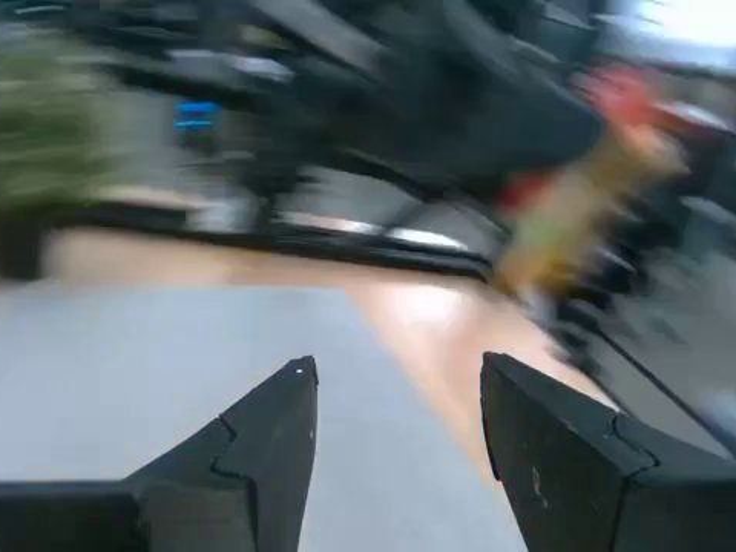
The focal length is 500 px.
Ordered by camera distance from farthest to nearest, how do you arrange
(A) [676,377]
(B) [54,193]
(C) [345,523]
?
(A) [676,377] → (B) [54,193] → (C) [345,523]

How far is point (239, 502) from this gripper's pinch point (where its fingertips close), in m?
0.058

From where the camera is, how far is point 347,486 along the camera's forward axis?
336 mm

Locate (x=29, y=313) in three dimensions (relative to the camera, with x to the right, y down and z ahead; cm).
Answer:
(-28.5, 3.2, 40.5)

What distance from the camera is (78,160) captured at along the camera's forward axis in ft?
1.282

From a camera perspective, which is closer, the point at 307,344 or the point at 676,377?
the point at 307,344

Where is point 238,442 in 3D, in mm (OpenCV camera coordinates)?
(-18, 23, 67)

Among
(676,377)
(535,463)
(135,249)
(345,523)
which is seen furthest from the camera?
(676,377)

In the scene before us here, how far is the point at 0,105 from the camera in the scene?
357mm

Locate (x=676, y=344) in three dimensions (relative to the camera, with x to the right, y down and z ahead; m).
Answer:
(1.589, 0.352, 2.596)

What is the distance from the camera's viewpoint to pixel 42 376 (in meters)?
0.348

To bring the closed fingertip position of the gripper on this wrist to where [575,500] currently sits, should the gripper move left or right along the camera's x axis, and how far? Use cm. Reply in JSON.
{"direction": "right", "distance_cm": 2.3}

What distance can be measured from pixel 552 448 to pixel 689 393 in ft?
8.956

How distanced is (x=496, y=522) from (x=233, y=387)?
0.219m

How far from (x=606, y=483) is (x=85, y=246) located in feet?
1.907

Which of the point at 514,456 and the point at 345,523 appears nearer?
the point at 514,456

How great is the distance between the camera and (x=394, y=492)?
344 millimetres

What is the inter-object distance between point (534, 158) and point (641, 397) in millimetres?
2442

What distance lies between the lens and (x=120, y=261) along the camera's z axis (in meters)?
0.524

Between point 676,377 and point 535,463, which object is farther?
point 676,377

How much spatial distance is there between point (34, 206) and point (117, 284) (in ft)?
0.359

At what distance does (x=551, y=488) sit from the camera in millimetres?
77

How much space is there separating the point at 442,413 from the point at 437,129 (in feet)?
1.060

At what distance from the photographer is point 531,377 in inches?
3.60

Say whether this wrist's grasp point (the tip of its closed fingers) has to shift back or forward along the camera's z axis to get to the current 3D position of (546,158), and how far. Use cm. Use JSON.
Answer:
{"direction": "forward", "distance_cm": 5.0}

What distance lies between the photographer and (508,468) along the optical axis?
0.304 feet

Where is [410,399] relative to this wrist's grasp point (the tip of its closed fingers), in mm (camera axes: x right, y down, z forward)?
(31, 90, 335)
